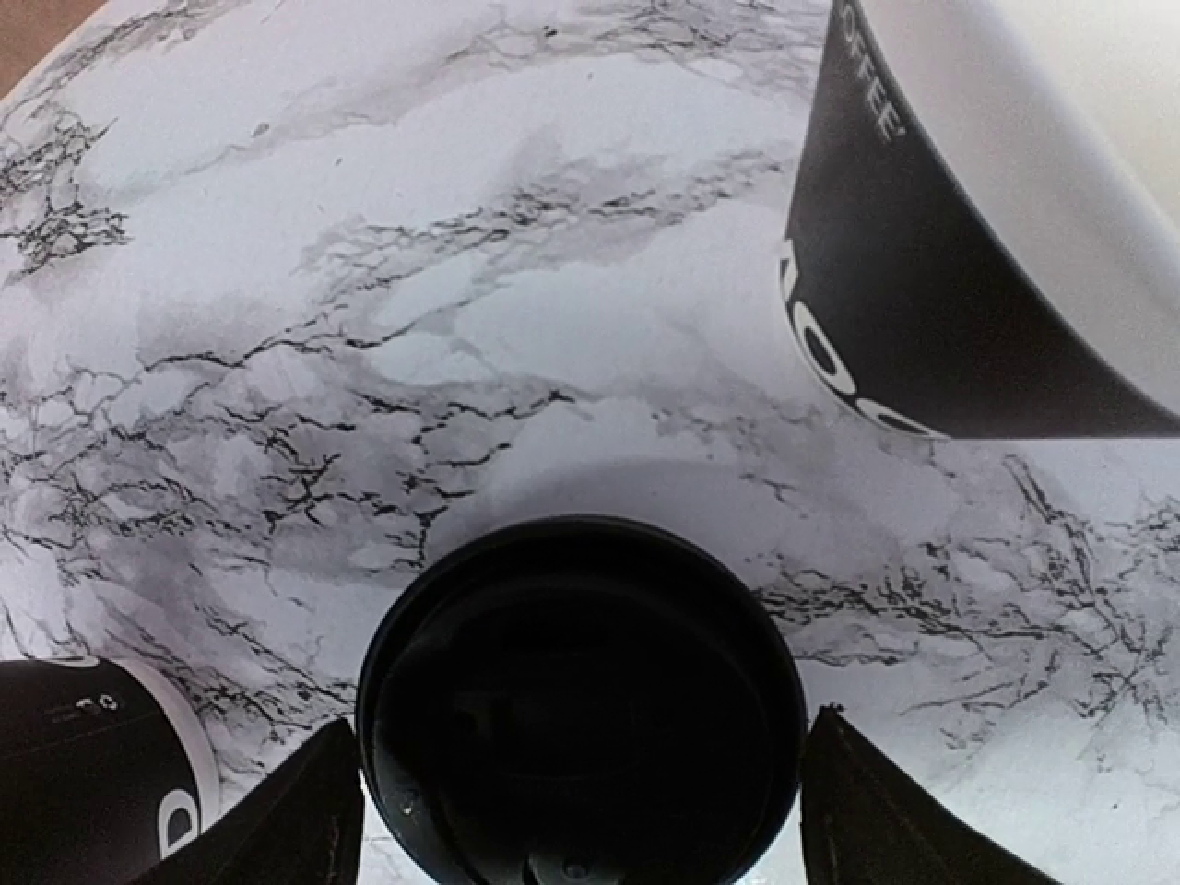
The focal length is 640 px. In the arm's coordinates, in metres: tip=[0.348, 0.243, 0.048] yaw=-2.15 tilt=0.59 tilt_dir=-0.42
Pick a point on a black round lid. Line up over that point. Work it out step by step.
Black round lid: pixel (579, 699)
Where the gripper would land: (581, 759)
Gap right in the picture ≈ 0.000 m
Gap up in the picture ≈ 0.011 m
Picture right, in the arm's axes = (cos(yaw), sin(yaw)) = (cos(-2.15), sin(-2.15)) = (-0.547, -0.837)
Picture up, in the arm's axes = (-sin(yaw), cos(yaw)) = (0.837, -0.547)
Move = gap right * picture right + gap up * picture up = 0.000 * (-0.547, -0.837) + 0.011 * (0.837, -0.547) = (0.009, -0.006) m
Target = tip + move = (0.348, 0.243) + (0.009, -0.006) = (0.357, 0.237) m
Length of the move = sqrt(0.009^2 + (-0.006)^2) = 0.011 m
Lined up already (within 0.02 m)? 0.011 < 0.02, so yes
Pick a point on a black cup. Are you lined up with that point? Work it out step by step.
Black cup: pixel (107, 775)
Where the gripper would land: (581, 759)
Gap right in the picture ≈ -0.102 m
Gap up in the picture ≈ -0.020 m
Picture right, in the arm's axes = (cos(yaw), sin(yaw)) = (cos(-2.15), sin(-2.15)) = (-0.547, -0.837)
Picture up, in the arm's axes = (-sin(yaw), cos(yaw)) = (0.837, -0.547)
Move = gap right * picture right + gap up * picture up = -0.102 * (-0.547, -0.837) + (-0.020) * (0.837, -0.547) = (0.039, 0.096) m
Target = tip + move = (0.348, 0.243) + (0.039, 0.096) = (0.387, 0.339) m
Length of the move = sqrt(0.039^2 + 0.096^2) = 0.104 m
Lined up (within 0.02 m)? 0.104 >= 0.02, so no
